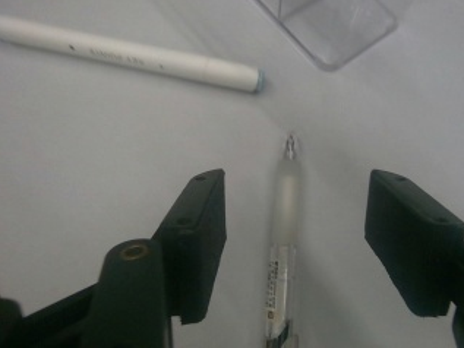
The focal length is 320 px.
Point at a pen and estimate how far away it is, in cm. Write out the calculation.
Location: (280, 315)
Edge pixels: (271, 240), (296, 240)
Span in the image = 296 - 271 = 25 px
True span ≈ 1.1 cm
Depth = focal length × true span / span in the image = 320 × 1.1 / 25 = 14.1 cm
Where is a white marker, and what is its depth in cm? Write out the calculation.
Location: (192, 66)
Edge pixels: (119, 65), (124, 41)
Span in the image = √((124 - 119)² + (65 - 41)²) = 25 px
True span ≈ 1.3 cm
Depth = focal length × true span / span in the image = 320 × 1.3 / 25 = 16.6 cm
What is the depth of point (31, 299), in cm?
13.4
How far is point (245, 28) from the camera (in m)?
0.18
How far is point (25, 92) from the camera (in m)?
0.16
